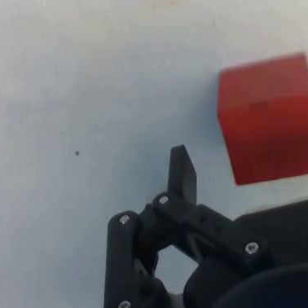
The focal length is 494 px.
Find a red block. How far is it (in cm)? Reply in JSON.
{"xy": [270, 117], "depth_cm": 24.7}
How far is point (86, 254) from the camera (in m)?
0.387
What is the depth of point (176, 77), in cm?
29.1
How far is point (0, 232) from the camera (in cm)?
37.7
